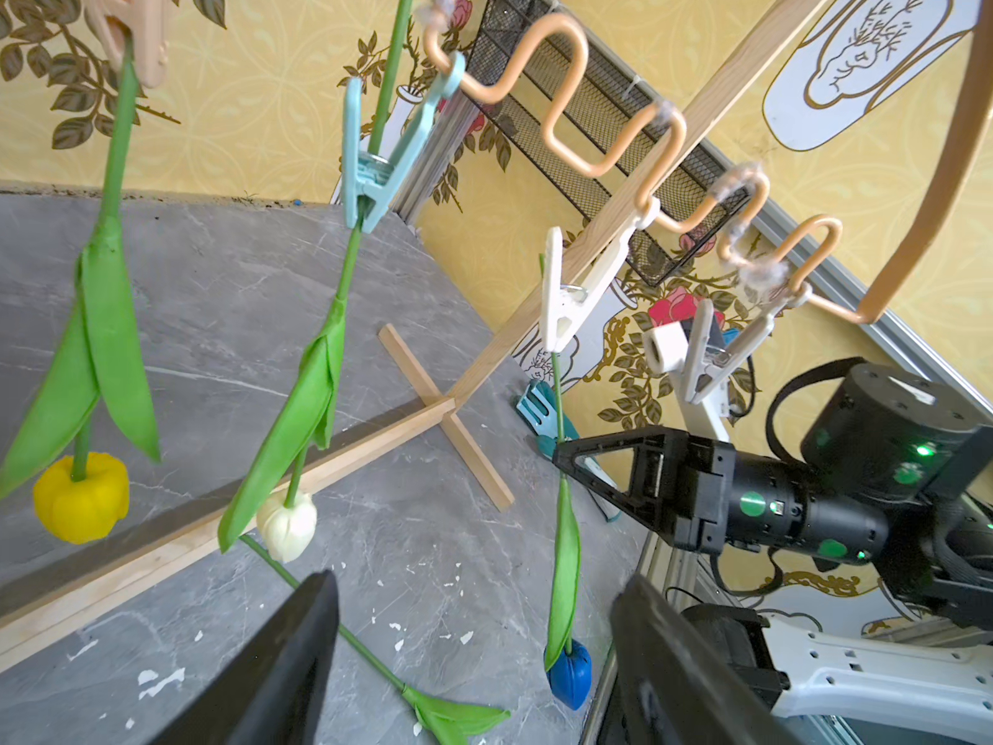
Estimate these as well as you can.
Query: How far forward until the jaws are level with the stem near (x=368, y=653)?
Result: approximately 0.135 m
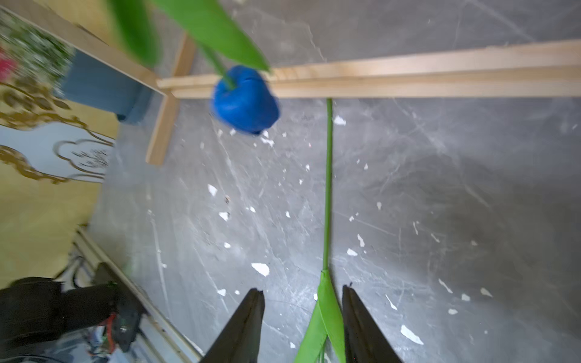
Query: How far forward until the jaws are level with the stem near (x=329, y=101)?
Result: approximately 0.190 m
